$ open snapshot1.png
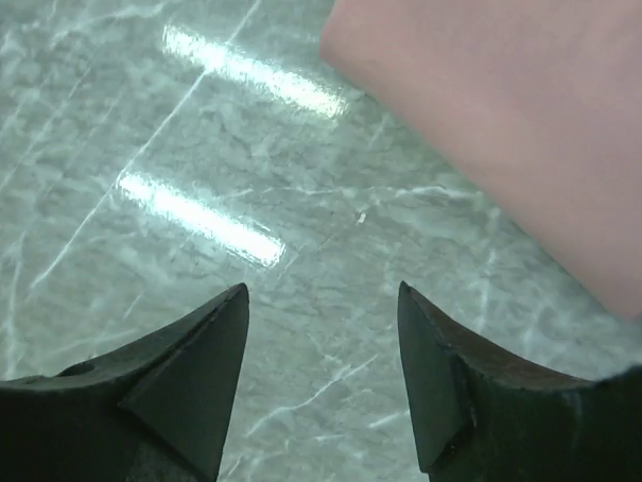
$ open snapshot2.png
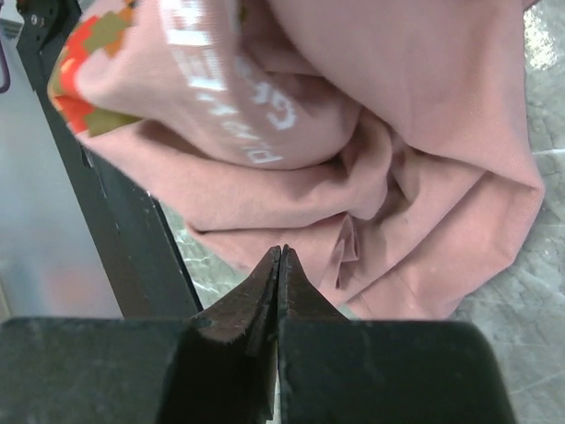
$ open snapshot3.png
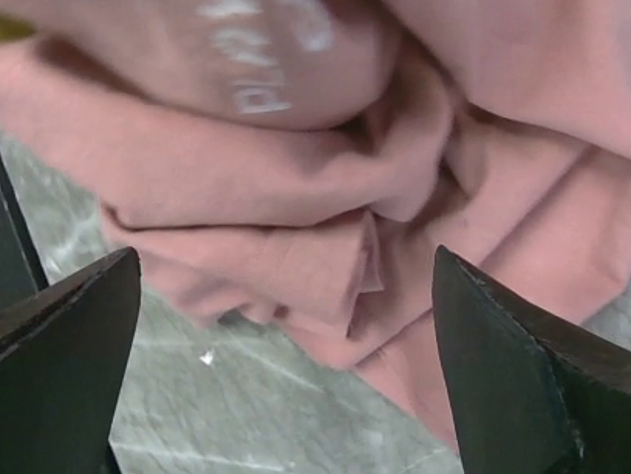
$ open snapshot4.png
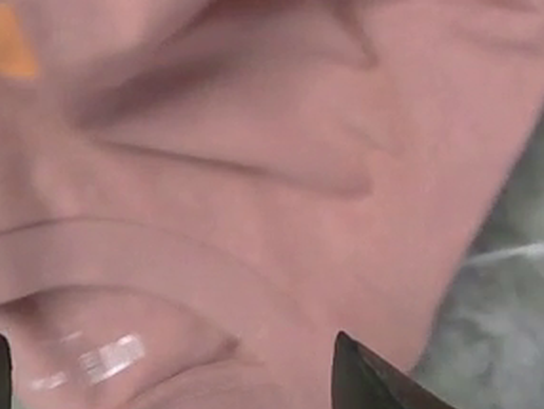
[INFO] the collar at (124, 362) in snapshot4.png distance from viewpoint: 24.3 centimetres
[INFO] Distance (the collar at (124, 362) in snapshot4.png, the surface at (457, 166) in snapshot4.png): 12.1 centimetres
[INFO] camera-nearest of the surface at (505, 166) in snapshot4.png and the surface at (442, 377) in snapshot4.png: the surface at (505, 166) in snapshot4.png
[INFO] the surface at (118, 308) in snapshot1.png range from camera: 35.0 centimetres
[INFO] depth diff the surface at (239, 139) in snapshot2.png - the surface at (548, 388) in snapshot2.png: -4.2 centimetres
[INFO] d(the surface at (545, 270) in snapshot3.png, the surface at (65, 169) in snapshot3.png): 15.4 centimetres
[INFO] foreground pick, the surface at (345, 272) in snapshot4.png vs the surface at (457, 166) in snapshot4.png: the surface at (457, 166) in snapshot4.png
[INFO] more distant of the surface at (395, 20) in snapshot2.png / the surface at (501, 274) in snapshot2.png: the surface at (501, 274) in snapshot2.png
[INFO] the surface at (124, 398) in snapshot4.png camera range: 24.2 centimetres
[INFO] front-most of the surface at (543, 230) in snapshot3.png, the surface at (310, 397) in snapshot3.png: the surface at (543, 230) in snapshot3.png
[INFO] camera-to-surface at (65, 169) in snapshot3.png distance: 16.8 centimetres
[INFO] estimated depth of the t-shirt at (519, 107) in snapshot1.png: 22.8 centimetres
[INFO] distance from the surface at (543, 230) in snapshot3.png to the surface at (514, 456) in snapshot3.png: 12.5 centimetres
